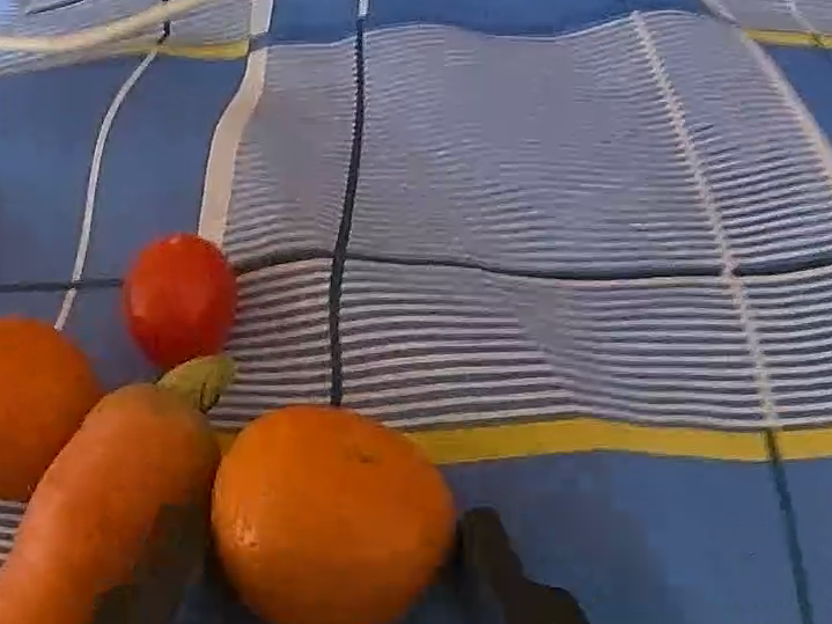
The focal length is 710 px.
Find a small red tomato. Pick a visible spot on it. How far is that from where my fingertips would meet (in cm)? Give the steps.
Where the fingertips would meet: at (342, 533), depth ~ 12.9 cm
Small red tomato: at (181, 284), depth ~ 15.3 cm
Ahead = object depth - fingertip depth = 15.3 - 12.9 = 2.4 cm
Right of the fingertips ~ -3.5 cm
Down from the fingertips ~ -4.8 cm
Total distance = sqrt(ahead**2 + right**2 + down**2) = sqrt(2.4**2 + (-3.5)**2 + (-4.8)**2) = 6.4 cm
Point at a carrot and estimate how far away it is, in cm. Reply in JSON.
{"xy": [142, 456], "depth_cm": 12.2}
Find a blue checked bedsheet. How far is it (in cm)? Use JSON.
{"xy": [824, 284], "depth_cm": 14.3}
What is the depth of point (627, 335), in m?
0.147
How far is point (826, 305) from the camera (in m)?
0.140
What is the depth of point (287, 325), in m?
0.162
